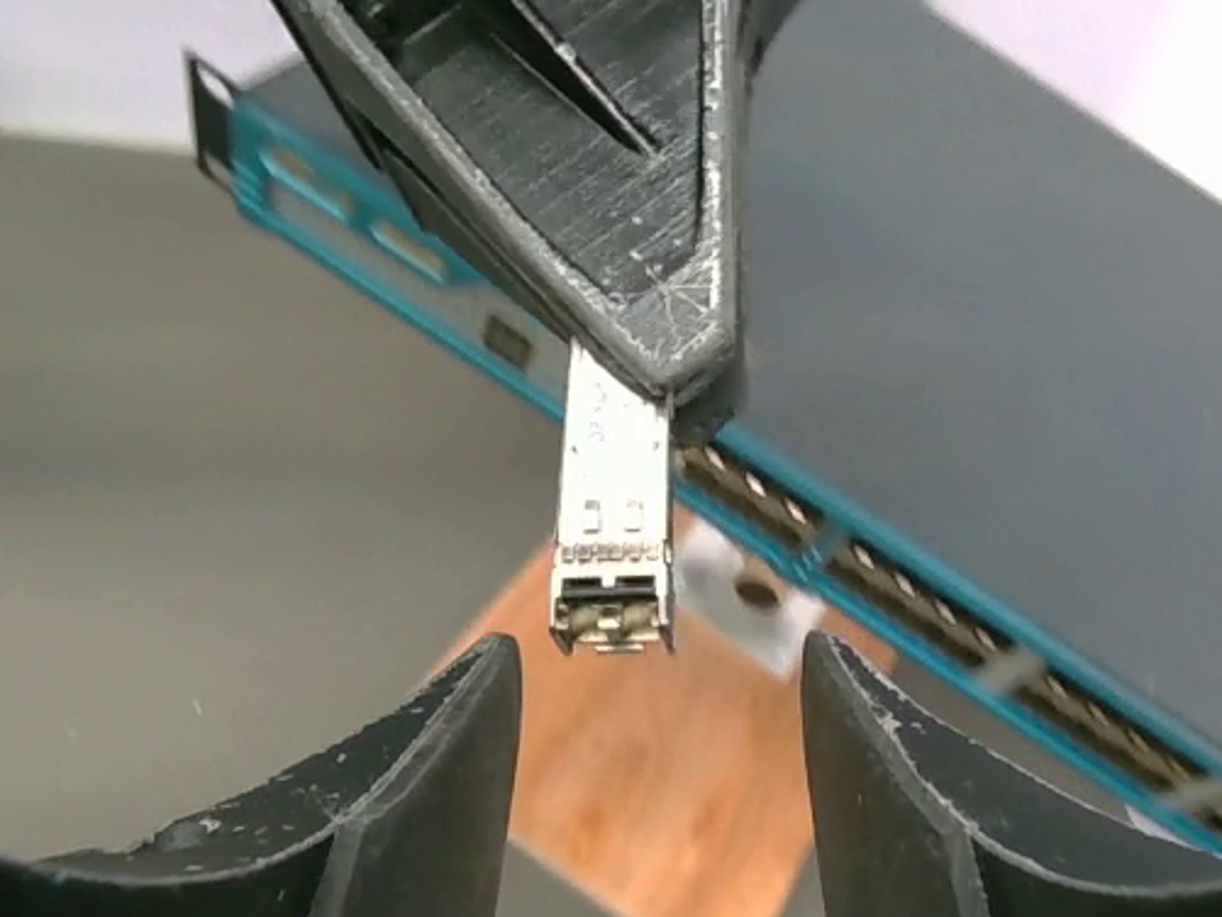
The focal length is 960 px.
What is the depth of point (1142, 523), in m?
0.300
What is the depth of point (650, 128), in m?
0.134
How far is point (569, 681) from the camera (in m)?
0.531
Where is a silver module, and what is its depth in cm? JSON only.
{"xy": [613, 579], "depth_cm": 11.3}
